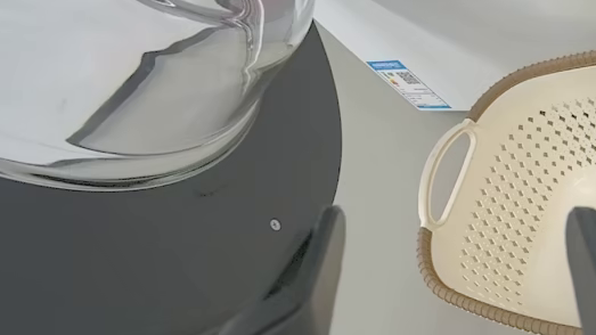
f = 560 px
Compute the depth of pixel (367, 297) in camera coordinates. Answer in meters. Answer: Roughly 0.686 meters.
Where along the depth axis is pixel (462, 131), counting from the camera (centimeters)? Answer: Roughly 49.2 centimeters.
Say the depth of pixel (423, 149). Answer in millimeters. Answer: Roughly 753 millimeters.
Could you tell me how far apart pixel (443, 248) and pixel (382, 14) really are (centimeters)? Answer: Roughly 26.2 centimeters.
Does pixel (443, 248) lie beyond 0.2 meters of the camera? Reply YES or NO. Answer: YES.
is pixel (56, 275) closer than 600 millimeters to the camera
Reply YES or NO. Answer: YES.
